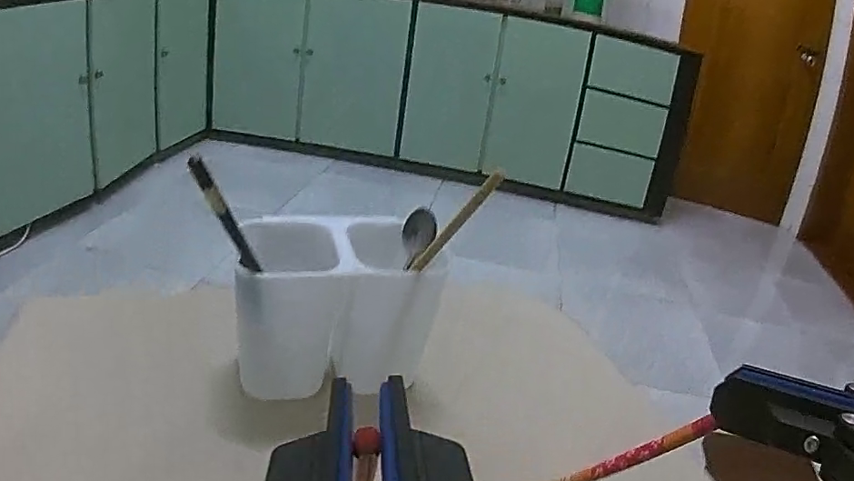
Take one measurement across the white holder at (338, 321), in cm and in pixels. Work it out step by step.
Actual size ≈ 14.4 cm
Edges: (235, 308), (439, 308)
Size in the image = 439 - 235 = 204 px
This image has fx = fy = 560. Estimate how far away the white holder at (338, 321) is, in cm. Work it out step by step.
Distance = focal length × actual size / size in the image = 560 × 14.4 / 204 = 39.5 cm
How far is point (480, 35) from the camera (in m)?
2.064
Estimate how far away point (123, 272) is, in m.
1.472
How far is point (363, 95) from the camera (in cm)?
231.5
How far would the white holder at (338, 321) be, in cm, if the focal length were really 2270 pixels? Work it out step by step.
Distance = focal length × actual size / size in the image = 2270 × 14.4 / 204 = 160.2 cm
